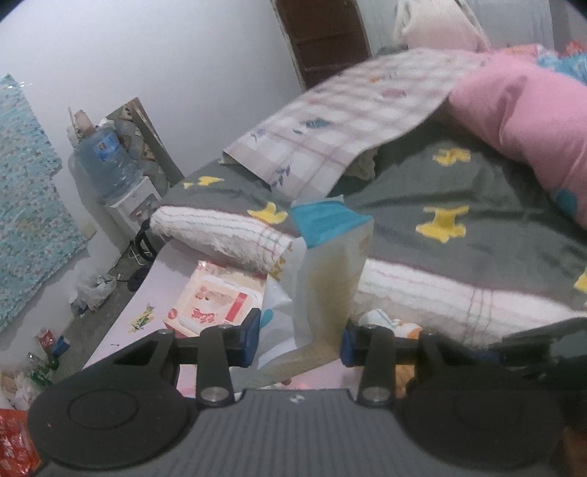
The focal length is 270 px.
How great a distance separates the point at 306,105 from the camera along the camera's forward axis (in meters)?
0.55

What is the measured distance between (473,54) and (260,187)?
69.9 cm

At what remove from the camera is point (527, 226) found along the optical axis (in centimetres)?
26.7

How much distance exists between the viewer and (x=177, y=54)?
4.307 ft

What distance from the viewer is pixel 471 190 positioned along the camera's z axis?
323mm

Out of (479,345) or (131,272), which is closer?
(479,345)

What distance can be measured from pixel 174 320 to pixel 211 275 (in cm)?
7.8

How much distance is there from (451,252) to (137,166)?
151.6cm

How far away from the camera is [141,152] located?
1286mm

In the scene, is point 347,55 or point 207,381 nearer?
point 207,381

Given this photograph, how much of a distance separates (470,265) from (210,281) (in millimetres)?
308

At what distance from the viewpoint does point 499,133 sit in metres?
0.32

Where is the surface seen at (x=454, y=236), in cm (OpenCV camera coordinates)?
(19.3, -1.9, 29.3)

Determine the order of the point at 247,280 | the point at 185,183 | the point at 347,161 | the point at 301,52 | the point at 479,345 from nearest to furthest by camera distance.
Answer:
1. the point at 479,345
2. the point at 247,280
3. the point at 347,161
4. the point at 185,183
5. the point at 301,52

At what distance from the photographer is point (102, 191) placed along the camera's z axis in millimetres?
1185

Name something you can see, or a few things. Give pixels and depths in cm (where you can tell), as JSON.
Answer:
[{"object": "water jug", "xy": [105, 161]}, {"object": "zip bag", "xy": [322, 278], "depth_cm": 11.1}]

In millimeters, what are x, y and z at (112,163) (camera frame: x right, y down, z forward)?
(-925, -445, 1110)

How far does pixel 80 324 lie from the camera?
115.5 cm
